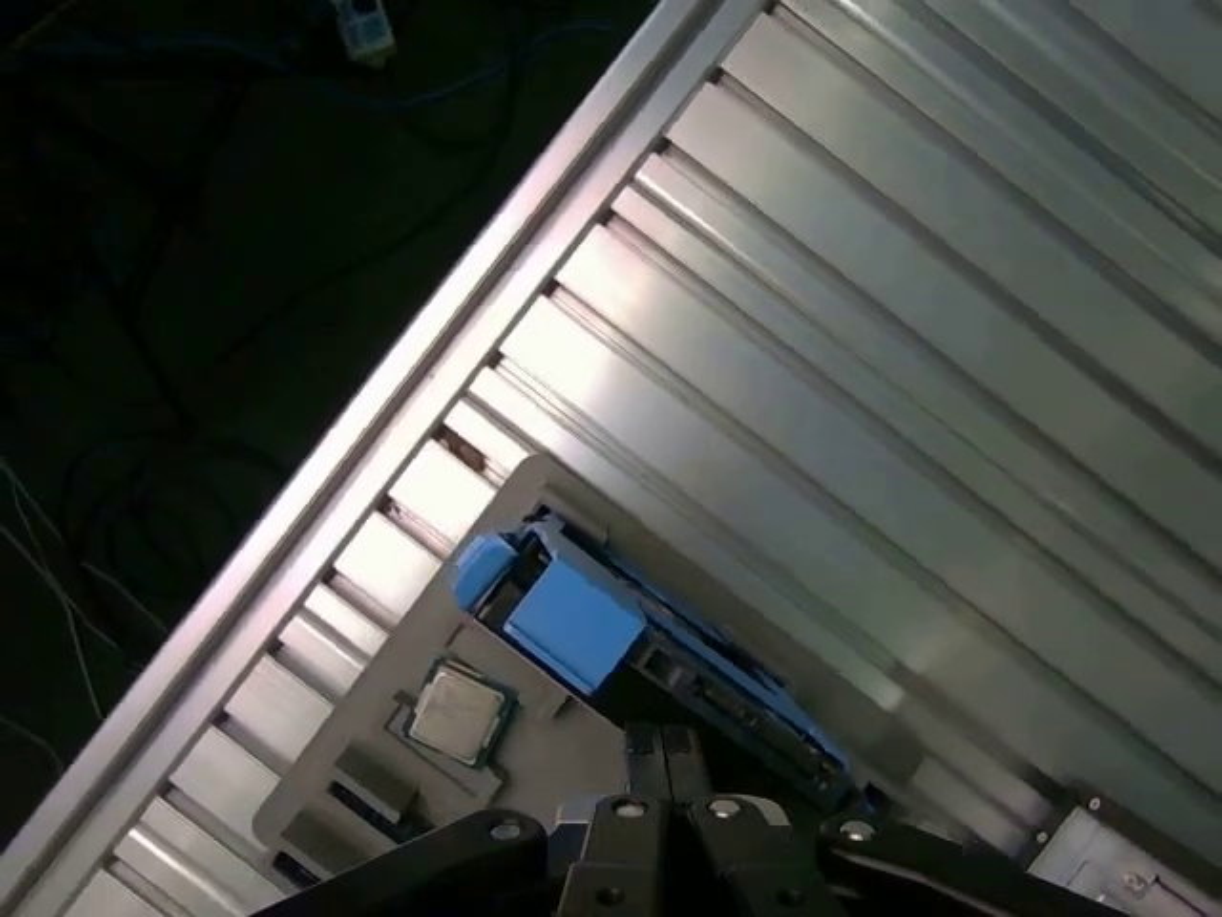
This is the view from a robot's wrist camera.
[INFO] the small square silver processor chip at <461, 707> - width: 0.03 meters.
